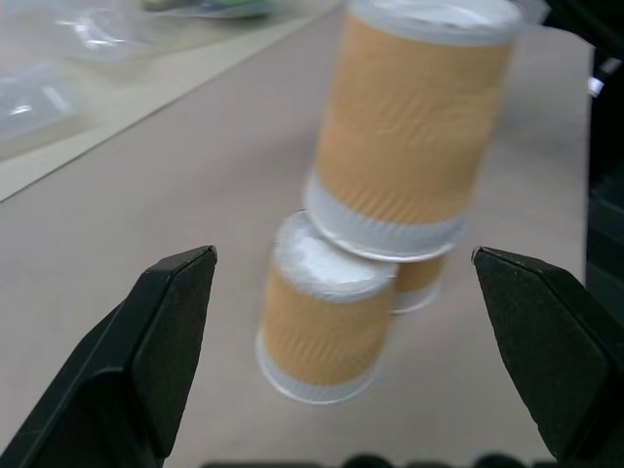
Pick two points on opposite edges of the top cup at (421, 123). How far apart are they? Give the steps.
Actual size ~ 5.9 cm
Edge pixels: (330, 99), (488, 142)
Size in the image = sqrt((488 - 330)**2 + (142 - 99)**2) = 164 px
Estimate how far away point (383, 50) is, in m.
0.117
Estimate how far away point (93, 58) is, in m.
0.402
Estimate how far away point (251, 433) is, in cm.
18.1
